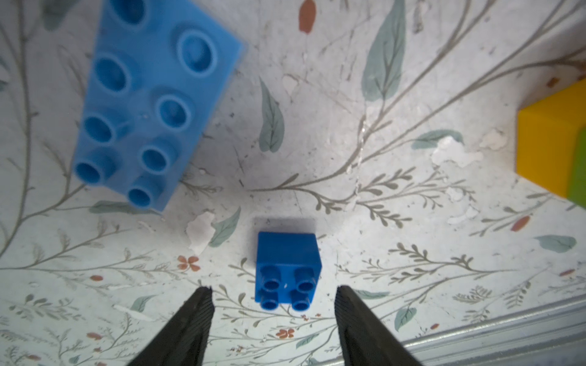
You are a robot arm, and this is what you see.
- Distance of the spot at pixel (466,338) from camera < 0.29 metres?
A) Yes
B) No
- A)
- What distance is the spot at pixel (256,162) from the camera at?
A) 0.042 metres
B) 0.020 metres
C) 0.087 metres
D) 0.010 metres
- C)
- What's the straight distance from the spot at pixel (256,162) over to the spot at pixel (504,239)?
A) 0.550 metres
B) 0.138 metres
C) 0.275 metres
- B)
- need distance the spot at pixel (392,154) to the spot at pixel (466,338)
A) 0.185 metres
B) 0.322 metres
C) 0.106 metres
- A)
- Judging from the image, how far is the spot at pixel (48,211) from the spot at pixel (314,228)?
A) 0.073 metres
B) 0.132 metres
- B)
